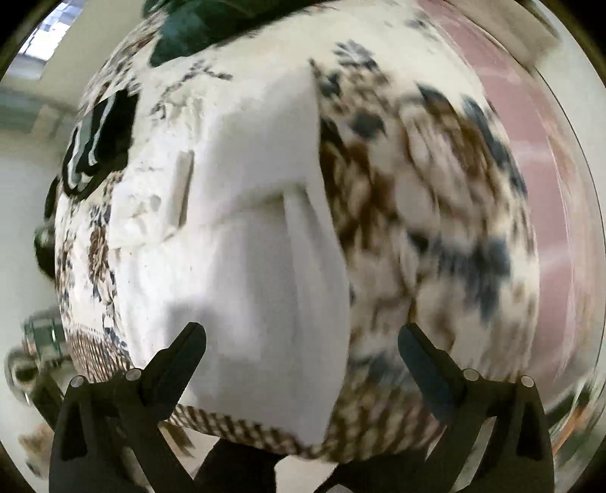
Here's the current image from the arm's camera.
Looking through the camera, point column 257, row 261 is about 31cm away.
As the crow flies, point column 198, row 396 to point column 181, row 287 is 21cm.
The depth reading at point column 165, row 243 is 37cm.
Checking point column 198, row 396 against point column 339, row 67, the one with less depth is point column 339, row 67.
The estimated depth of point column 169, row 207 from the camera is 35cm.
